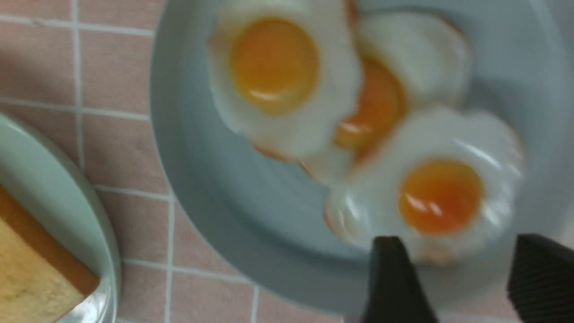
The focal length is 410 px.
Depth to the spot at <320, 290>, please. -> Approx. 199 millimeters
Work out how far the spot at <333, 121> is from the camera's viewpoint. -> Approx. 180 millimeters
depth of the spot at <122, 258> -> Approx. 224 millimeters
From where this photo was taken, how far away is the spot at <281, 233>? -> Approx. 207 millimeters
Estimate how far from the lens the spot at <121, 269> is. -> Approx. 226 millimeters
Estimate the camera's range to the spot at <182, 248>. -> Approx. 219 millimeters
